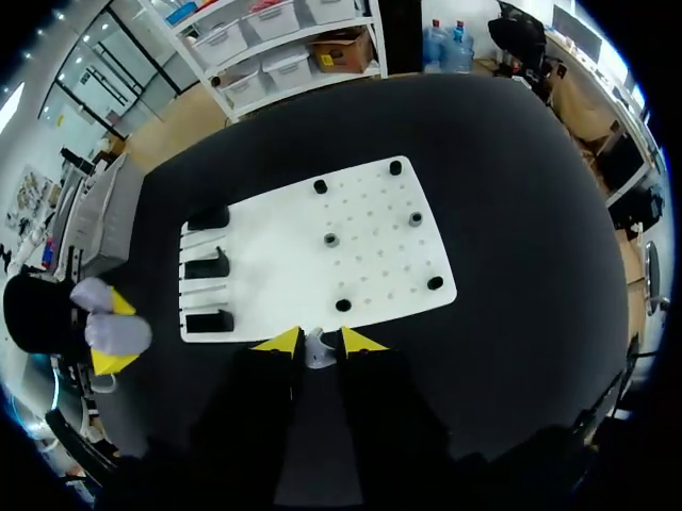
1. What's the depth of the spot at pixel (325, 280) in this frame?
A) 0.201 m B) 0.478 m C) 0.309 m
A
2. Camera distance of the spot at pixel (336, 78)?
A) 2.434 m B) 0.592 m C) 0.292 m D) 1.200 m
D
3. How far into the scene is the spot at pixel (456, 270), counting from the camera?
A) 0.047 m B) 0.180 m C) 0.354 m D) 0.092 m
B
